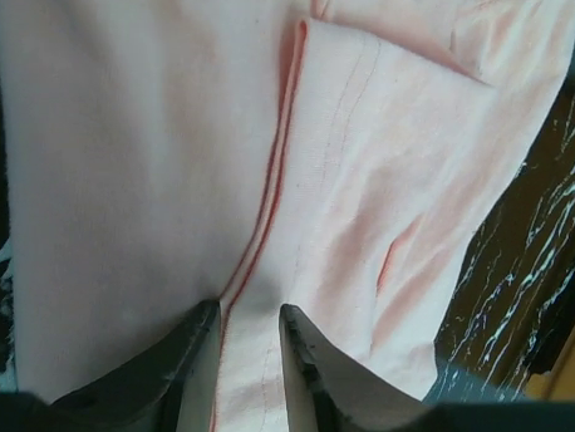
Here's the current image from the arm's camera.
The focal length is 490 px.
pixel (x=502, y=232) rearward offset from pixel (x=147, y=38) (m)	0.204
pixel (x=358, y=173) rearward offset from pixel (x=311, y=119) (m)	0.023
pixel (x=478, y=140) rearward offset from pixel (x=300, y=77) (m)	0.078
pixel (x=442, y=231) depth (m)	0.224
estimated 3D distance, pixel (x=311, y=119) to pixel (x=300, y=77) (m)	0.014
